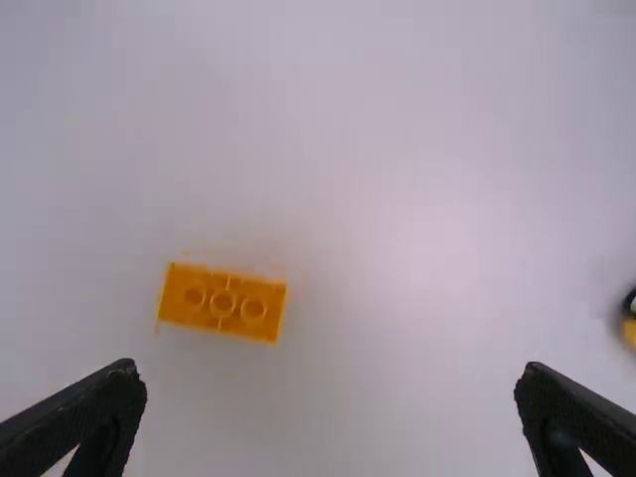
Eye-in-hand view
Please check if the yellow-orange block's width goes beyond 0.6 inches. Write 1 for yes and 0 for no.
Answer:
1
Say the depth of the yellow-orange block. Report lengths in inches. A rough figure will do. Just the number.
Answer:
8
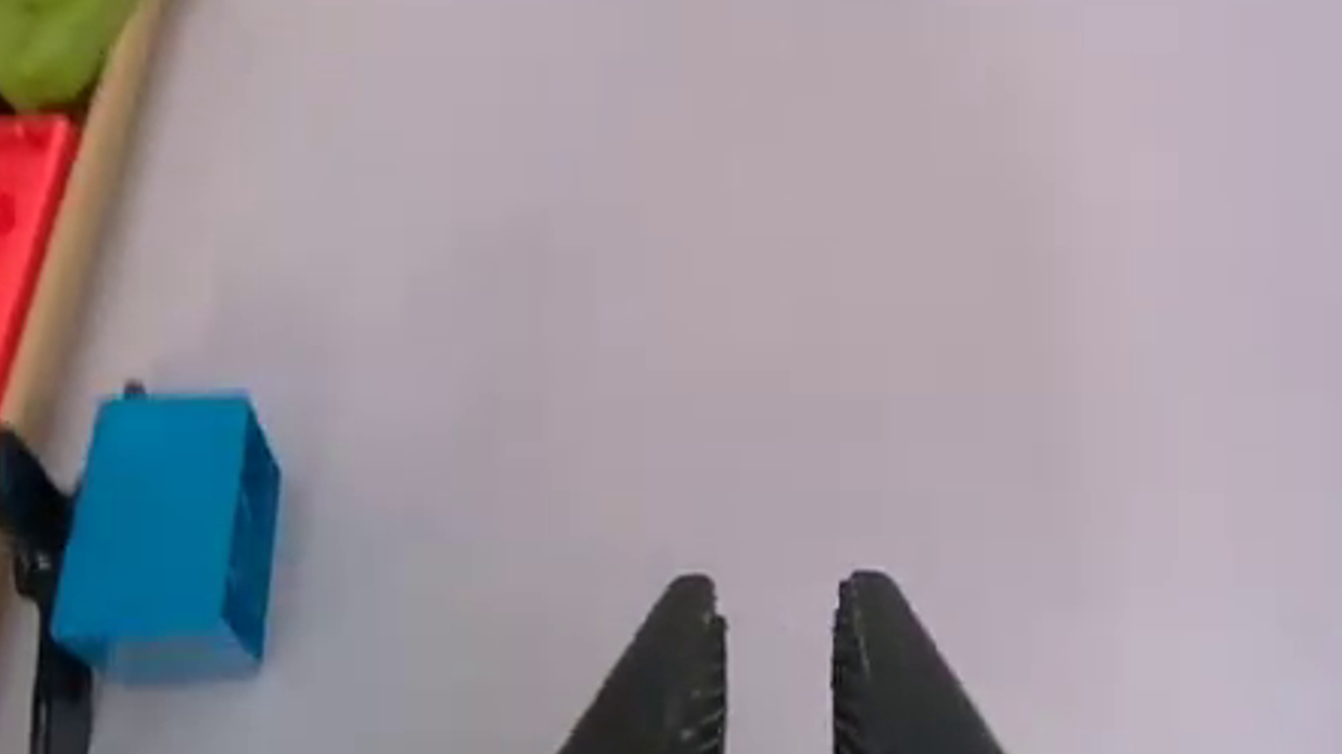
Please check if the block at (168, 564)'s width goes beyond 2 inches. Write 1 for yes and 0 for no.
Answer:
0
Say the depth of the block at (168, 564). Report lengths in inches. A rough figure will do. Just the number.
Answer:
6
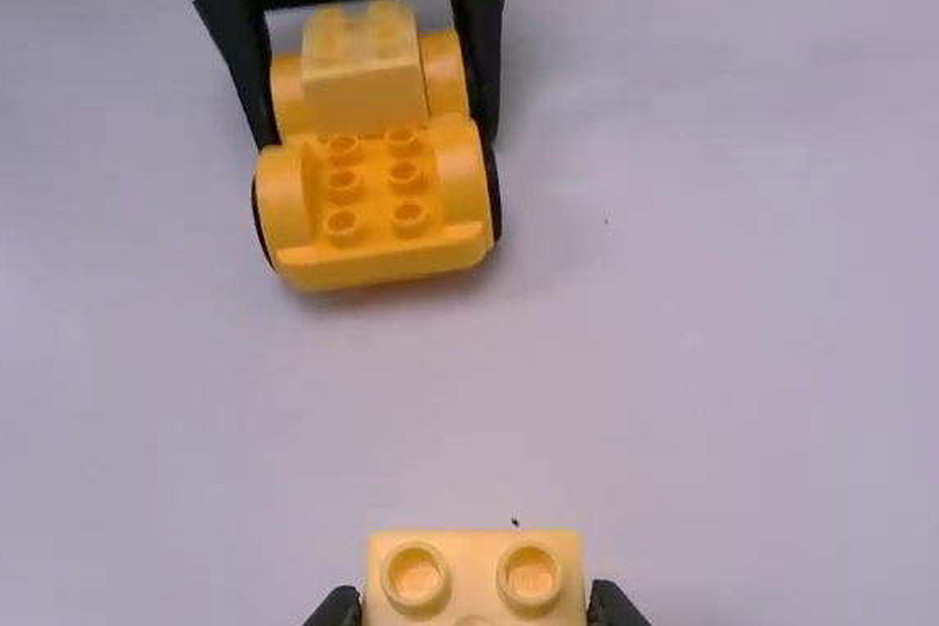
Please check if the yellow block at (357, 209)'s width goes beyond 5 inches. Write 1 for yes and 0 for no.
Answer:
0
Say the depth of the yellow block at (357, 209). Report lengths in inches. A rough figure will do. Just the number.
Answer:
6
